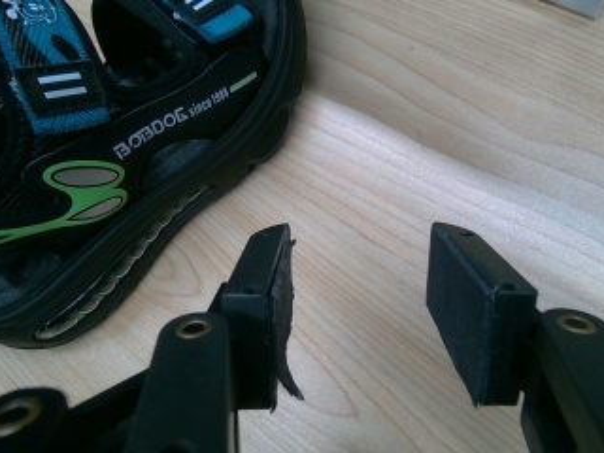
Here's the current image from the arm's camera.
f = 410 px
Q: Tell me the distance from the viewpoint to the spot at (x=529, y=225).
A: 145 mm.
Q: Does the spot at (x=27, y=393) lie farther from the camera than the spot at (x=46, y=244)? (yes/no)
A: No.
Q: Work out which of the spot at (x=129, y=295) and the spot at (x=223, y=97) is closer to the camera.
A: The spot at (x=223, y=97).
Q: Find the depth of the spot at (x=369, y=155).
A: 168 mm.
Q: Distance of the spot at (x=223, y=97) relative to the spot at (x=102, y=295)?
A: 89 mm.
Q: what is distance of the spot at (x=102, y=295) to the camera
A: 163 mm.
